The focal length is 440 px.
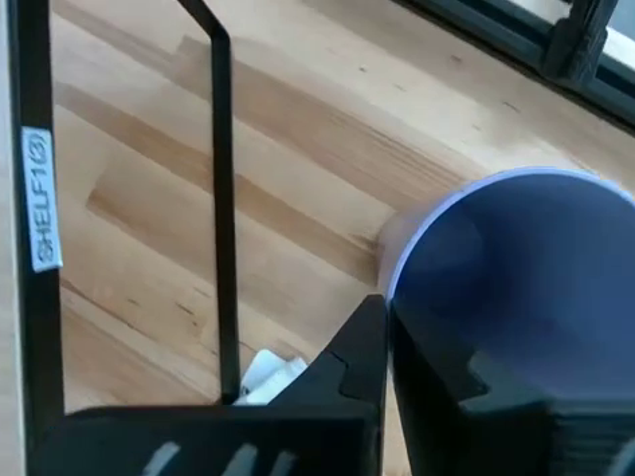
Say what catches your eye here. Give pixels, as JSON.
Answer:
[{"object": "lavender cup", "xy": [537, 287]}]

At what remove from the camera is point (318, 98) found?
239 millimetres

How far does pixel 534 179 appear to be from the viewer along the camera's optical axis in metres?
0.111

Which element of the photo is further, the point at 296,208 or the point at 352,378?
the point at 296,208

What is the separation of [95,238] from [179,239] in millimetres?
50

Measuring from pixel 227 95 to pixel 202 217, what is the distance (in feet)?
0.227

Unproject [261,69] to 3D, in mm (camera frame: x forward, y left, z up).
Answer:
(243, 31, 93)

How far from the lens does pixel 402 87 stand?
0.763 feet

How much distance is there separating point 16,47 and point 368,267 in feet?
0.575

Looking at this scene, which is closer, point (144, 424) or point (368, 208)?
point (144, 424)

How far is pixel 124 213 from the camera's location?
256 millimetres

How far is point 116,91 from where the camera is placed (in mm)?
255

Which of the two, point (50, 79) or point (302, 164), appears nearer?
point (50, 79)

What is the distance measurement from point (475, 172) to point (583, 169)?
0.186 feet

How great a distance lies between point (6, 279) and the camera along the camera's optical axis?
10.3 cm

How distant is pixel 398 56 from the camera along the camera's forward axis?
9.15 inches

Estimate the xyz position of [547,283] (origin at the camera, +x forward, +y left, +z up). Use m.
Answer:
(0.146, -0.080, -0.016)

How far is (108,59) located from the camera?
0.839 feet
